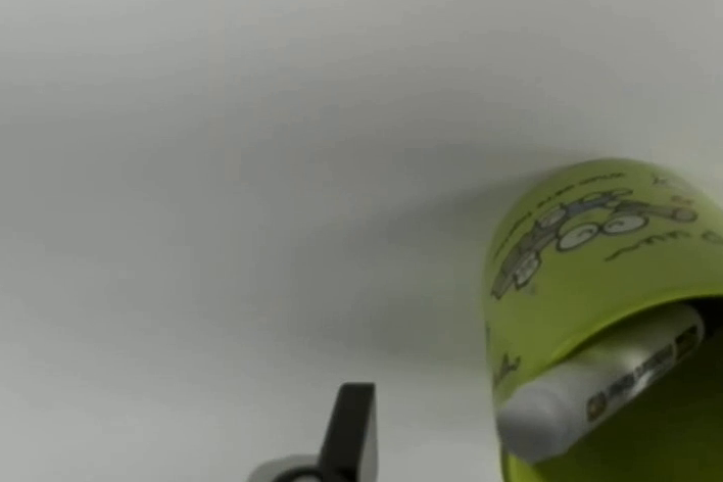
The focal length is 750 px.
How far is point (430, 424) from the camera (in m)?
0.283
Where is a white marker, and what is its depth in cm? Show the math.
Position in the image: (590, 387)
Endpoints: (580, 352), (622, 407)
Apparent size = √((622 − 580)² + (407 − 352)²) = 69 px
Physical size ≈ 1.4 cm
Distance = focal length × physical size / apparent size = 750 × 1.4 / 69 = 15.2 cm
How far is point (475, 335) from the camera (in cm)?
26.5
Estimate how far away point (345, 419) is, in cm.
13.9
